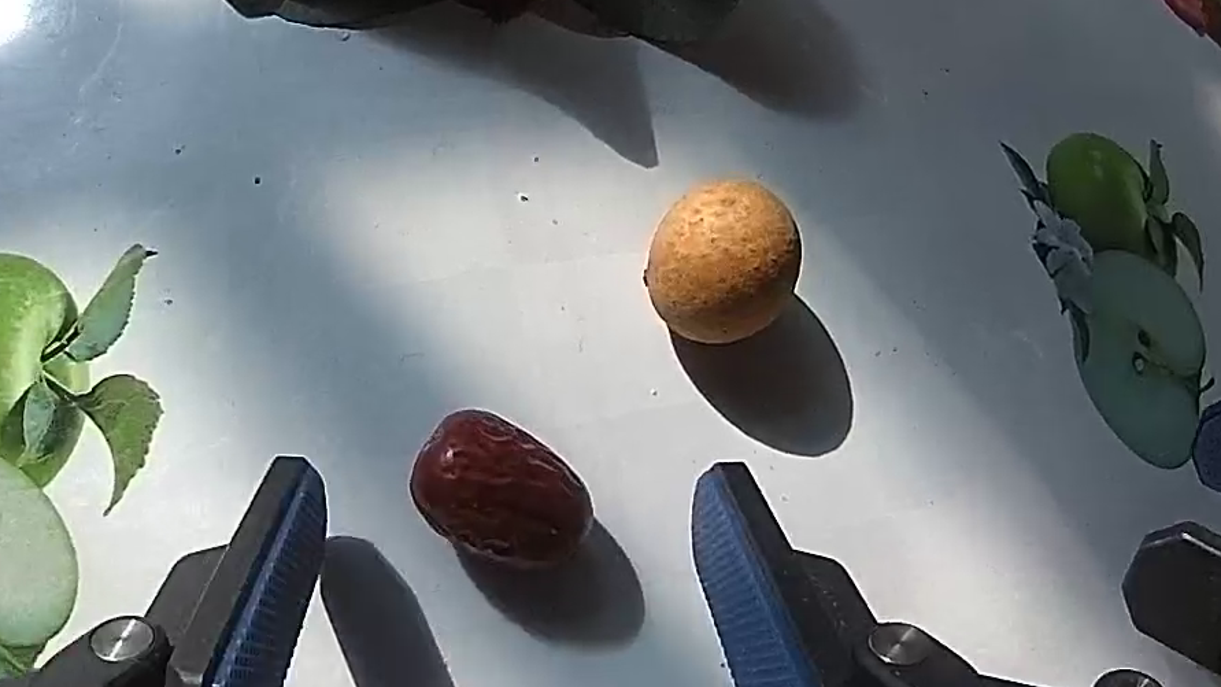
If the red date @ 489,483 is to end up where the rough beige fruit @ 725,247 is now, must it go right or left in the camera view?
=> right
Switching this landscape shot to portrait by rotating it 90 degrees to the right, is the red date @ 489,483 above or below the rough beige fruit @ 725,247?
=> above
